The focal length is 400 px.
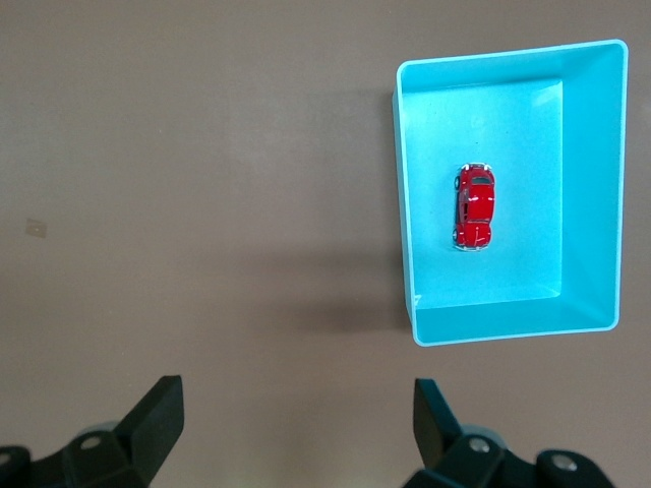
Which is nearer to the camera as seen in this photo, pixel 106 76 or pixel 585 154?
pixel 585 154

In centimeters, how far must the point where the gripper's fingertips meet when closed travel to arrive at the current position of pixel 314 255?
38.8

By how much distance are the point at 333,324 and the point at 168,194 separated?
0.293 m

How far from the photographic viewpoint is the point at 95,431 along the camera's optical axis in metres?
0.109

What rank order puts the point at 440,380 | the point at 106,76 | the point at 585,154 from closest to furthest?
the point at 585,154 < the point at 106,76 < the point at 440,380

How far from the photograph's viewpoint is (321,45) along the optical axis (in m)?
0.502

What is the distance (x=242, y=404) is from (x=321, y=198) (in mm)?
330

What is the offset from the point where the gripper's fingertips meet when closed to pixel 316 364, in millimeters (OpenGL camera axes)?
(-6, -114, -412)

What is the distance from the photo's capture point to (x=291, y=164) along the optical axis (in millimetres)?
528

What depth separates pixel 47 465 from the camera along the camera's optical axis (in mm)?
104

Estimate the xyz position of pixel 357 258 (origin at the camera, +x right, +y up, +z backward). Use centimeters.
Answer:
(4.1, -1.8, -54.9)

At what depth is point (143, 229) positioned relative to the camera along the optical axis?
0.547m

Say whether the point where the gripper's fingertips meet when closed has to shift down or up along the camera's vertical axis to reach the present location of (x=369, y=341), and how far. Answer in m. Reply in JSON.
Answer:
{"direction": "down", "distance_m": 0.078}

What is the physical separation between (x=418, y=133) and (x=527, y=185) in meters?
0.164

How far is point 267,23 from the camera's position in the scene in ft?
1.637

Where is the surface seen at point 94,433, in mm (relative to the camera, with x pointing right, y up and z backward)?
(-67, -54, -111)

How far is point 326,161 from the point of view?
527 millimetres

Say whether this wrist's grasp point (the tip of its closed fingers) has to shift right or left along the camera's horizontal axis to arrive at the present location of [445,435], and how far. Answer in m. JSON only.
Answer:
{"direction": "right", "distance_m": 0.045}

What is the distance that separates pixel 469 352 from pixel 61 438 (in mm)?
637

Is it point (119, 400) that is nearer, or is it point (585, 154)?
point (585, 154)

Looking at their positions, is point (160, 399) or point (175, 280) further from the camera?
point (175, 280)

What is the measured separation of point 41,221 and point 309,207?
37.9cm

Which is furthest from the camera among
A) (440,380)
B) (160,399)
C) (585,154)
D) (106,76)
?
(440,380)

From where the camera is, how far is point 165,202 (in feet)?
1.772

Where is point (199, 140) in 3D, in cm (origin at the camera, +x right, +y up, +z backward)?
(-17.2, 14.0, -52.5)

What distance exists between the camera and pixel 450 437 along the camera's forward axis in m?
0.113

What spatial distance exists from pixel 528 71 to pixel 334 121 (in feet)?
0.799
